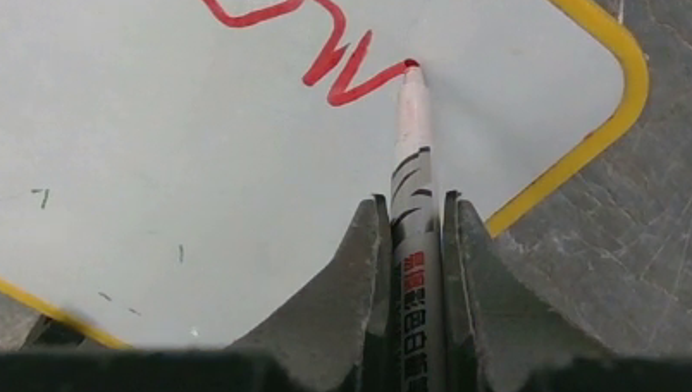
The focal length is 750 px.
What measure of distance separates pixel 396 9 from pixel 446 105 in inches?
1.15

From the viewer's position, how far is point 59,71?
0.207 m

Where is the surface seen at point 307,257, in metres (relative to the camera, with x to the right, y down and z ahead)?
(-0.011, 0.019, 0.236)

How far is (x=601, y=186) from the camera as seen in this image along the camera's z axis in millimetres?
357

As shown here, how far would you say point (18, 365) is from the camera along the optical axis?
3.7 centimetres

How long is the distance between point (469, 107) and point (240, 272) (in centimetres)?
10.0

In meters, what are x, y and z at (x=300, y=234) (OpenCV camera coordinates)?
(-0.013, 0.011, 0.229)

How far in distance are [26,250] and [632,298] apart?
274 millimetres

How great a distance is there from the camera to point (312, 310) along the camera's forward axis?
91mm

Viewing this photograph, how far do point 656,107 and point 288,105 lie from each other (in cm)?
24.0

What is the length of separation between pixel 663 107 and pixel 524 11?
0.233m

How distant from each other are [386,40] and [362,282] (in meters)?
0.095

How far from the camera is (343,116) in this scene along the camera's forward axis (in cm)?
19.6

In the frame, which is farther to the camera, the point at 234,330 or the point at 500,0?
the point at 234,330

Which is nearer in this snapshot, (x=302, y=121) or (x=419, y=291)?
(x=419, y=291)

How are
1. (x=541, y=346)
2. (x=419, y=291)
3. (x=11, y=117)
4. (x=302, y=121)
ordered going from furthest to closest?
(x=11, y=117) > (x=302, y=121) > (x=419, y=291) > (x=541, y=346)

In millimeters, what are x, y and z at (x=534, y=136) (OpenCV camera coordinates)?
(49, -15, 188)

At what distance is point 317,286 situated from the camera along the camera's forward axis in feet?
0.324

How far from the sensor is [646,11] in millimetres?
356

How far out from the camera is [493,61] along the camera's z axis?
0.175 m

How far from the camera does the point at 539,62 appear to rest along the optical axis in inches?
6.81

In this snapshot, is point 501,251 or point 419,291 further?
point 501,251

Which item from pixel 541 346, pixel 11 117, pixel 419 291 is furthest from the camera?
pixel 11 117
